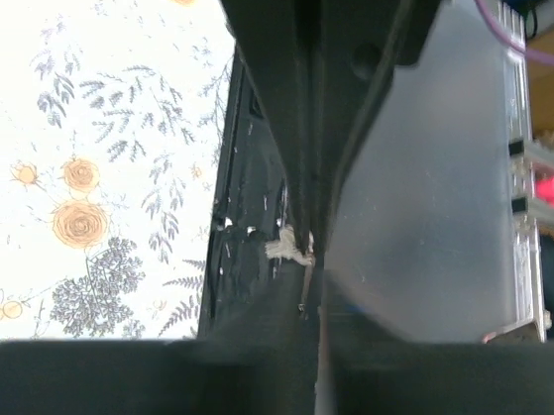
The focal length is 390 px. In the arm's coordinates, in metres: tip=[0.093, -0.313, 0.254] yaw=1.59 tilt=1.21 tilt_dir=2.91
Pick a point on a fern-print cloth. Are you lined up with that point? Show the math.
Fern-print cloth: pixel (115, 73)
Going straight down, the gripper lands at: (165, 304)
Gap right in the image: about -0.066 m
Gap up in the image: about 0.202 m
Image right, in the arm's axes = (cos(yaw), sin(yaw)) = (cos(1.59), sin(1.59)) = (-0.019, 1.000)
Image up, in the arm's axes = (-sin(yaw), cos(yaw)) = (-1.000, -0.019)
Move = gap right * image right + gap up * image up = -0.066 * (-0.019, 1.000) + 0.202 * (-1.000, -0.019) = (-0.201, -0.070) m
Target = tip + move = (0.093, -0.313) + (-0.201, -0.070) = (-0.108, -0.383) m
Length of the move = sqrt((-0.201)^2 + (-0.070)^2) = 0.213 m
Lined up (within 0.02 m)? 0.213 >= 0.02, so no
